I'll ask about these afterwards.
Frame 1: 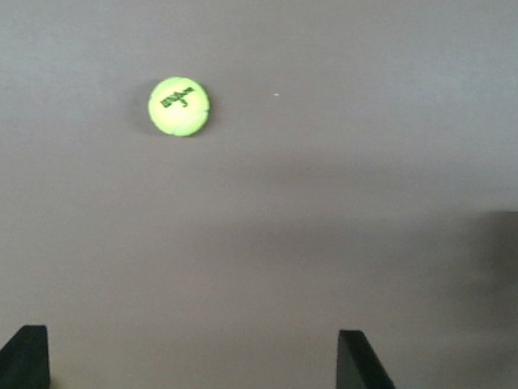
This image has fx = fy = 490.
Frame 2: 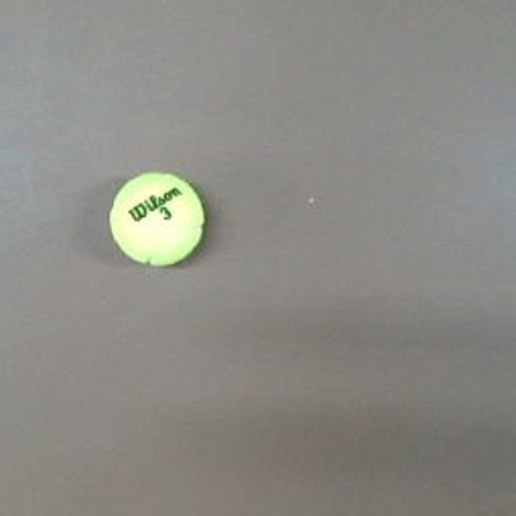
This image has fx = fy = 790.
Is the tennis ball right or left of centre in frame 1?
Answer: Left.
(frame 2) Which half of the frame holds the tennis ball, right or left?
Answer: Left.
